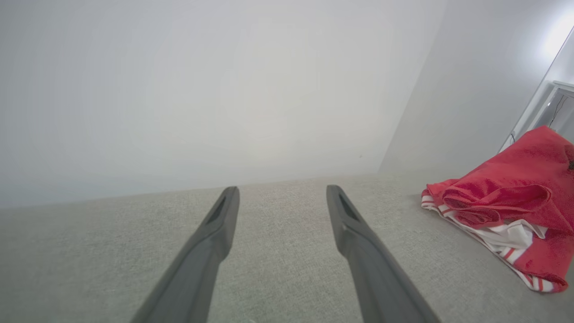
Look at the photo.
distance from camera to the spot at pixel (169,306): 0.053 metres
the spot at pixel (178,280) z distance from camera: 0.060 metres
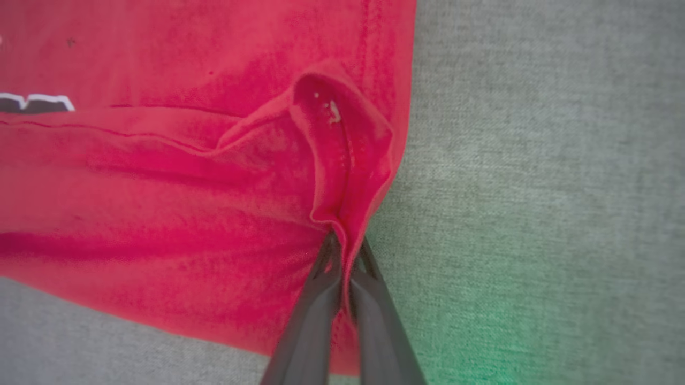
distance from camera to the spot at pixel (100,70): 0.108 metres
the spot at pixel (401,147) z distance from camera: 0.087 metres
